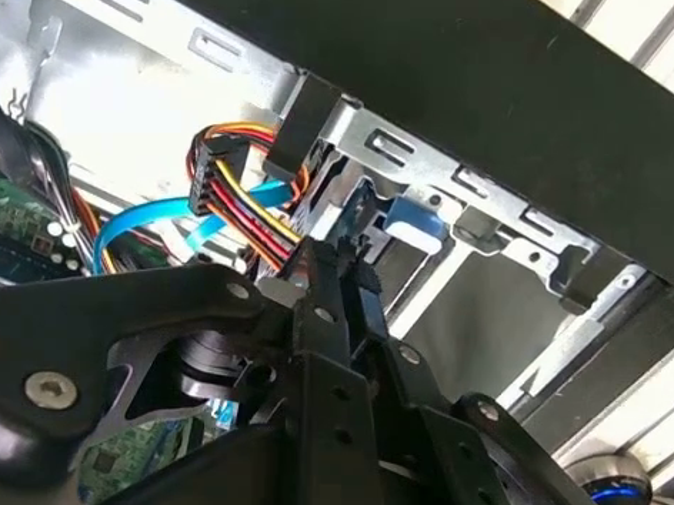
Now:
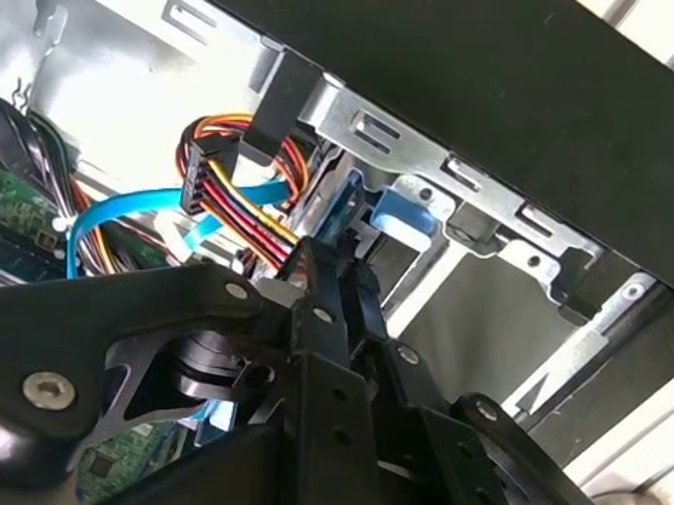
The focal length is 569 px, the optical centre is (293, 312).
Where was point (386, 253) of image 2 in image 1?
[396, 256]
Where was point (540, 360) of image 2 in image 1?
[539, 347]
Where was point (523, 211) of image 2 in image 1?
[526, 214]
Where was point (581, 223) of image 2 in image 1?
[581, 223]
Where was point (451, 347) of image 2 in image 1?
[447, 331]
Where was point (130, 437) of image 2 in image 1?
[133, 432]
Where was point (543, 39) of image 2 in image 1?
[546, 60]
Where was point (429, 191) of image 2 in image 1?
[438, 198]
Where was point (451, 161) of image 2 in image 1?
[462, 172]
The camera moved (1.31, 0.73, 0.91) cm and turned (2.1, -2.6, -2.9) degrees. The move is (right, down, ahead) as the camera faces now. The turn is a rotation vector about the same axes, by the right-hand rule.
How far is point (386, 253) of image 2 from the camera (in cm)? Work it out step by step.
Match in image 1: (396, 256)
Lens distortion: small
With the camera's turn undone = (396, 256) rotated by (-2.1, 2.6, 2.9) degrees = (425, 283)
Parallax in x = 425 - 386 = 39 px
Pixels from centre = 425 - 293 = 132 px
Depth = (focal length · move right - pixels from centre · move ahead) / parallax = (569 · 1.31 - 132 · 0.91) / 39 = (745.39 - 120.12) / 39 = 625.27 / 39 = 16.0 cm
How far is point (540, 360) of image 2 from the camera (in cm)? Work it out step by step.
Match in image 1: (539, 347)
Lens distortion: small
With the camera's turn undone = (539, 347) rotated by (-2.1, 2.6, 2.9) degrees = (568, 382)
Parallax in x = 568 - 540 = 28 px
Pixels from centre = 568 - 293 = 275 px
Depth = (focal length · move right - pixels from centre · move ahead) / parallax = (569 · 1.31 - 275 · 0.91) / 28 = (745.39 - 250.25) / 28 = 495.14 / 28 = 17.7 cm
